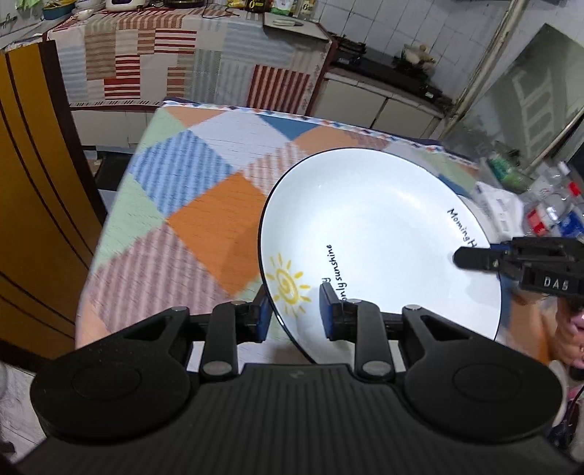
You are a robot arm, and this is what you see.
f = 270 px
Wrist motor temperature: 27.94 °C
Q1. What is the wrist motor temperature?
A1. 27.94 °C

Q2. depth check: the surface at (164, 250) vs the table seen at (204, 204), which is farther
Answer in a sentence.
A2. That would be the table seen at (204, 204).

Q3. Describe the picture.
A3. A large oval plate with a sun drawing is held at its edge by a black gripper over a table with a colourful patchwork cloth, with a kitchen counter in the background.

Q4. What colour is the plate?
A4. The plate is white with a dark rim.

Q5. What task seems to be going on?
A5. Someone seems to be handling a plate above a table, perhaps to move it or set it down.

